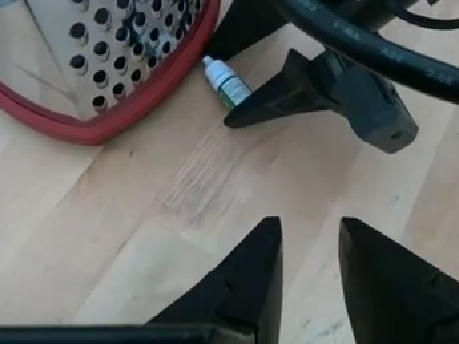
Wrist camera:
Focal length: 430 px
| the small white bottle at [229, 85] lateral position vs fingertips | 3.7 cm left. |
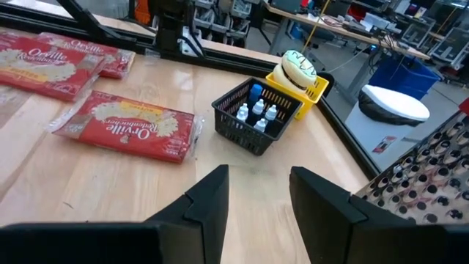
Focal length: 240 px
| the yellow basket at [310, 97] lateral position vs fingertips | 14.1 cm right. |
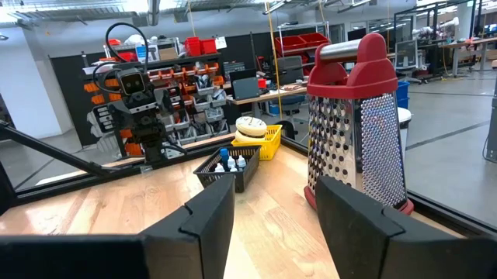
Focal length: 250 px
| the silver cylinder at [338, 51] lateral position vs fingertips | 10.7 cm right. |
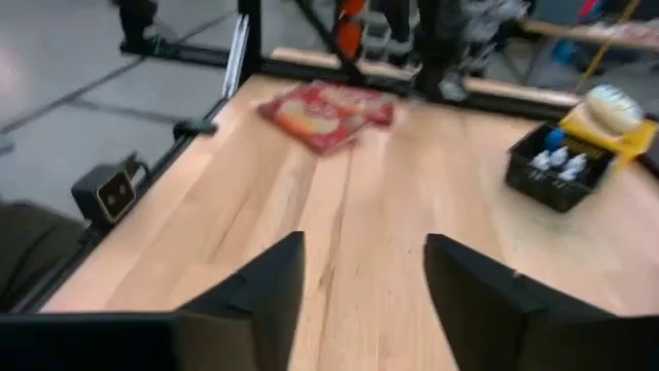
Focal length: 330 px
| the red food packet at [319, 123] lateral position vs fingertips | 3.0 cm left. |
